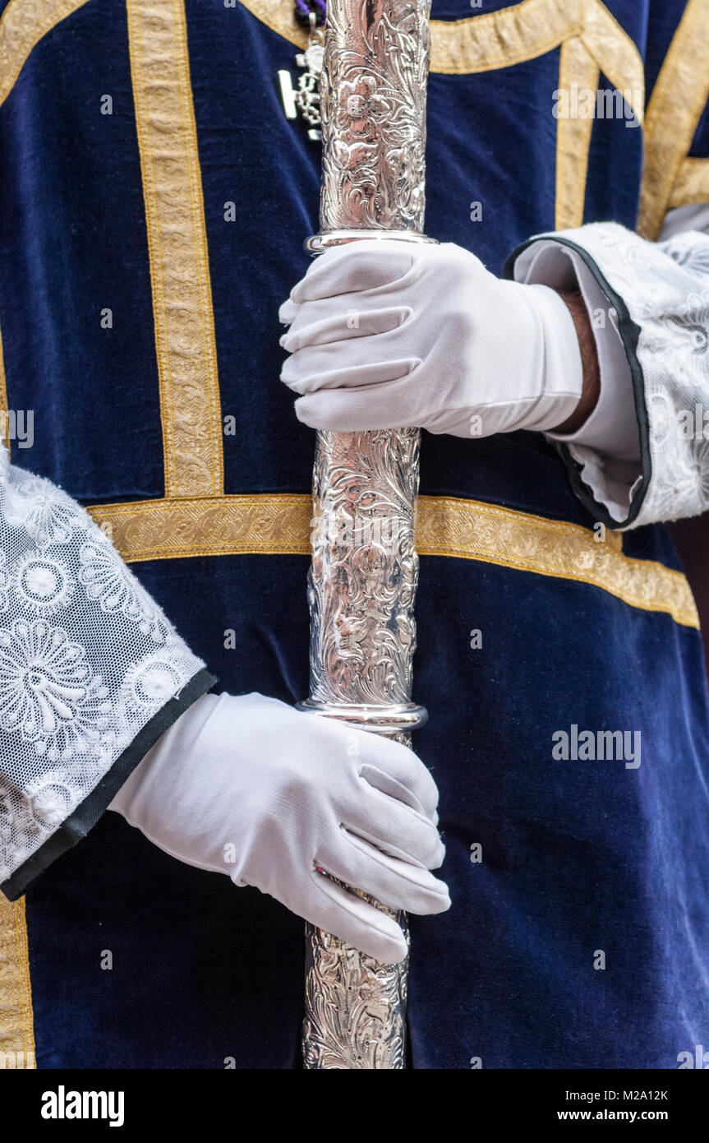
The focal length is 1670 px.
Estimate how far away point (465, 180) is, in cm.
91.5
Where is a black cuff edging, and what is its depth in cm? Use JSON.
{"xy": [637, 389], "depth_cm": 85.1}
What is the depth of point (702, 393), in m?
0.87
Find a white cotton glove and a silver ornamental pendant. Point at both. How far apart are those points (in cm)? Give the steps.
White cotton glove: at (296, 812), depth ~ 78.7 cm
Silver ornamental pendant: at (306, 84), depth ~ 87.8 cm
Gap in the image plane ~ 37.1 cm
Depth gap = 87.8 - 78.7 = 9.1 cm
Distance = sqrt(gap in the image plane**2 + depth gap**2) = sqrt(37.1**2 + 9.1**2) = 38.2 cm
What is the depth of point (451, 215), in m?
0.91
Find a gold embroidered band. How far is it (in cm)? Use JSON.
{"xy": [431, 539], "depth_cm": 88.1}
